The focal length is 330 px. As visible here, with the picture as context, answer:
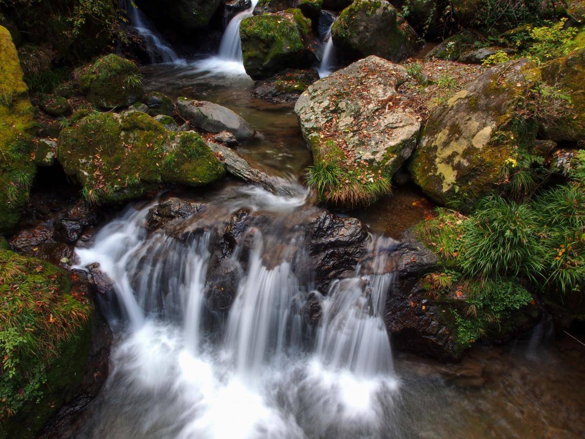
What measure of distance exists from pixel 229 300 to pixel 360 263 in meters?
2.25

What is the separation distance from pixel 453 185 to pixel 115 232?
628 cm

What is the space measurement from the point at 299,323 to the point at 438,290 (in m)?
2.22

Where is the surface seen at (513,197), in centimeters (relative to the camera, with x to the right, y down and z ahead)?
(363, -36, 538)

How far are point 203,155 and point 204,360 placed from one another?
3765 mm

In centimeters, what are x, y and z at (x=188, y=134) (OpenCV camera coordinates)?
(-207, -169, 650)

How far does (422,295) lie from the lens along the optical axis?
16.6ft

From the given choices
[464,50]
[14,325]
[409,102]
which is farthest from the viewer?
[464,50]

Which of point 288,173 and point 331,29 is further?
point 331,29

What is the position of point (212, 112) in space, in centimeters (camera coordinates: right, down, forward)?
(-207, -277, 852)

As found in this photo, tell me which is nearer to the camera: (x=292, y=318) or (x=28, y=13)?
(x=292, y=318)

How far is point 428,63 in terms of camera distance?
34.4 feet

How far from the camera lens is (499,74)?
223 inches

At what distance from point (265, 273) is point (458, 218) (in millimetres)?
3370

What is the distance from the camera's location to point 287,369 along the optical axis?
17.1 ft

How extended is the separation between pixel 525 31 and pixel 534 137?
620 centimetres

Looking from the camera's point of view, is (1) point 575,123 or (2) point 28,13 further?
(2) point 28,13

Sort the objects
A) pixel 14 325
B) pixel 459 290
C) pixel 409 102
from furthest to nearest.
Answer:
pixel 409 102 > pixel 459 290 > pixel 14 325

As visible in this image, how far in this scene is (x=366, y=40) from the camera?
35.1ft

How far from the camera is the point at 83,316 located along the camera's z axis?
4.50m

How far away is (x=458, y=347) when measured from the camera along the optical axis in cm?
493

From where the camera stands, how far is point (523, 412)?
443cm

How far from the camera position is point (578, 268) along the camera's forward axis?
4.45 metres
